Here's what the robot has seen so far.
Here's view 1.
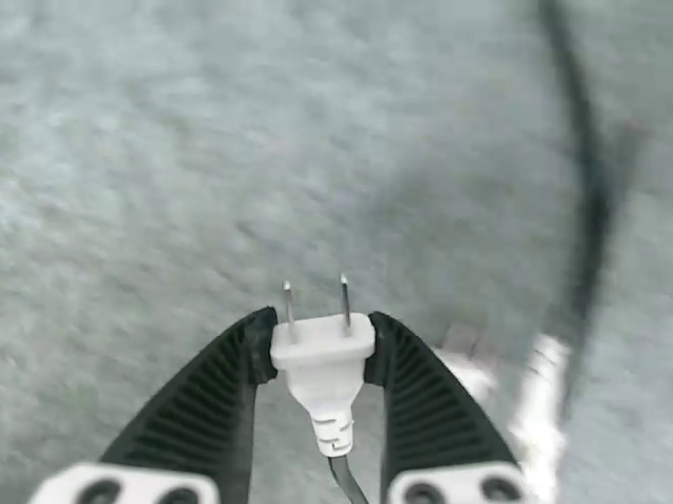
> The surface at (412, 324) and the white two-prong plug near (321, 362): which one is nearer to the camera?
The white two-prong plug near (321, 362)
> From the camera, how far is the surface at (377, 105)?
14.7 centimeters
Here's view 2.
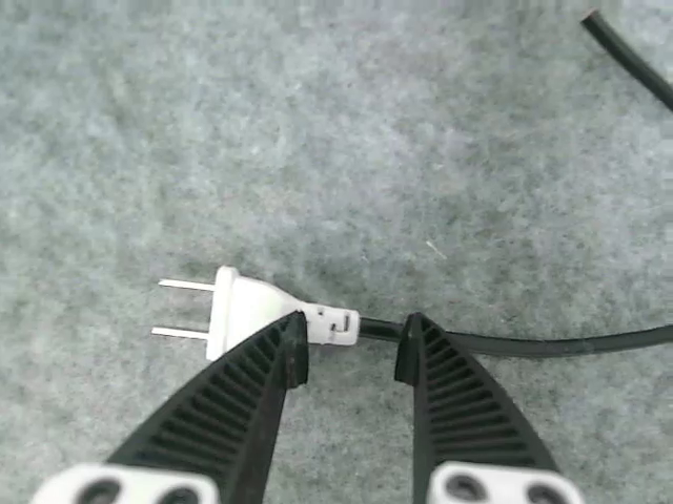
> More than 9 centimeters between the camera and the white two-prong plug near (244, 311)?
Yes
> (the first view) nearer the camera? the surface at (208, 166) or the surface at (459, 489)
The surface at (459, 489)
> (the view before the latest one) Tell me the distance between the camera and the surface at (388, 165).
15.4 centimeters
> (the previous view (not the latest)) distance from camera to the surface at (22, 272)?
16.2 centimeters
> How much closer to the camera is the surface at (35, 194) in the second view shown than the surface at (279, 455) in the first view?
6.6 centimeters
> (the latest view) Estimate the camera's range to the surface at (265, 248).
13.6 centimeters
